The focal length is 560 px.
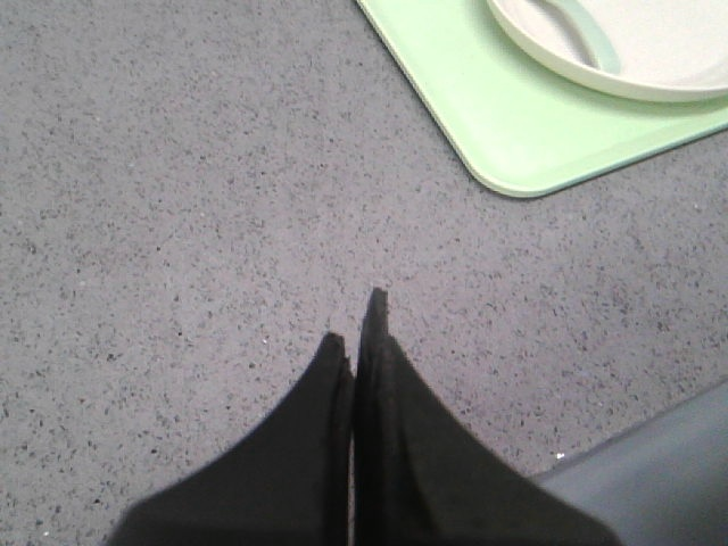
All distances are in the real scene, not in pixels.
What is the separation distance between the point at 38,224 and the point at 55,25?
171mm

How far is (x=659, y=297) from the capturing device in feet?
0.989

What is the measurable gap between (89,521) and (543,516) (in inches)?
9.24

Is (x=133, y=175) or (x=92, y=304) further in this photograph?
(x=133, y=175)

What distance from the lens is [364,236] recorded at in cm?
31.5

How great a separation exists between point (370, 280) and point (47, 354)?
0.163m

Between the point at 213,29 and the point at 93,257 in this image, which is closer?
the point at 93,257

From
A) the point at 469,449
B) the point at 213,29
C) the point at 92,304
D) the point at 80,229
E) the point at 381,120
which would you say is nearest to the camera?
the point at 469,449

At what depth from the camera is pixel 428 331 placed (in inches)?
11.28

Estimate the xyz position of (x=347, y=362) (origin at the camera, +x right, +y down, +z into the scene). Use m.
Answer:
(-0.004, 0.024, 0.118)

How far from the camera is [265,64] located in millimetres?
384

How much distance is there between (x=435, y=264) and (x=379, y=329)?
0.634 ft

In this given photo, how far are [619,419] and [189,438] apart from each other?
0.200 meters

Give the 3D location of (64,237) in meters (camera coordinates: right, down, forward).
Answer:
(-0.164, -0.006, 0.306)

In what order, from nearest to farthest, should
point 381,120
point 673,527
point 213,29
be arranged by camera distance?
point 673,527, point 381,120, point 213,29

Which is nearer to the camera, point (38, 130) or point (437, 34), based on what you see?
point (38, 130)

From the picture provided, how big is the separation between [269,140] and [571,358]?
0.216 metres

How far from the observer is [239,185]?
1.081 ft

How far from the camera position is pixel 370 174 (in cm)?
33.8

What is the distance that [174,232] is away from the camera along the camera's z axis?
0.311m

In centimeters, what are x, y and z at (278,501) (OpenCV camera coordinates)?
(-0.9, 2.8, 6.1)

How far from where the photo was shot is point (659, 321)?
29.4 centimetres

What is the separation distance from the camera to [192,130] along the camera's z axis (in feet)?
1.150
